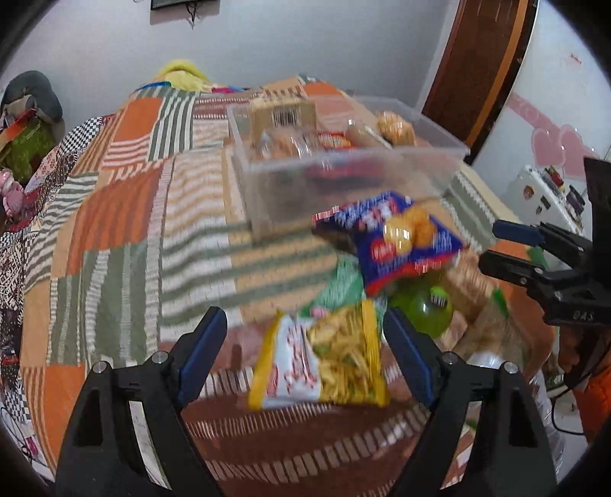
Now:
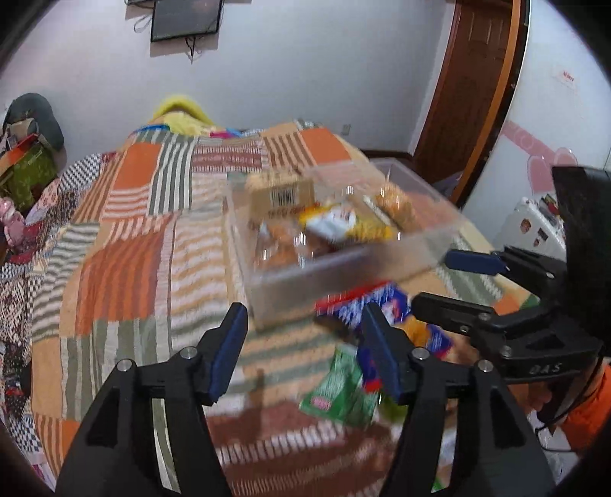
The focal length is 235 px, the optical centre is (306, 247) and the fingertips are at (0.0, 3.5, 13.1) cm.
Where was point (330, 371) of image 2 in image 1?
[332, 280]
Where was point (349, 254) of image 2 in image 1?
[349, 152]
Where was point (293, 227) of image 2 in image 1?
[295, 132]
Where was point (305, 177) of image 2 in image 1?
[307, 100]
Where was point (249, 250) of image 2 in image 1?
[250, 154]
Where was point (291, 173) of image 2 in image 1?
[293, 97]
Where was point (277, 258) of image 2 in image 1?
[277, 154]
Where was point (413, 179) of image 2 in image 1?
[416, 115]
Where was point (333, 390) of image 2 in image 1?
[336, 298]
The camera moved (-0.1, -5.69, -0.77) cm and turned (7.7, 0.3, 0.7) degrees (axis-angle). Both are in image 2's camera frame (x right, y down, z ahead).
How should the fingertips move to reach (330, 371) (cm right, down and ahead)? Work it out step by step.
Same point in image 1: (332, 280)
Lens distortion: too large to triangulate
Depth ≈ 17.5 cm
Right of the camera ≈ 2.0 cm
Down from the camera ≈ 10.2 cm
Offset = (right, down, depth) - fingertips = (2.0, 10.2, 17.5) - (0.0, 3.5, 13.1) = (2.0, 6.7, 4.4) cm
Is that point where the fingertips would close? no
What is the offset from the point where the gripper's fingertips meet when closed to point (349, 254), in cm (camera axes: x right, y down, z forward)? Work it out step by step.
Same point in image 1: (349, 152)
Lens distortion: too large to triangulate
Depth ≈ 19.0 cm
Right of the camera = (x - centre x) × depth / focal length = (349 - 306) × 19.0 / 235 = 3.5 cm
Down from the camera = (y - centre y) × depth / focal length = (254 - 247) × 19.0 / 235 = 0.6 cm
Offset = (right, down, depth) - fingertips = (3.5, 0.6, 19.0) - (0.0, 3.5, 13.1) = (3.5, -2.9, 5.9) cm
Is that point where the fingertips would close? no
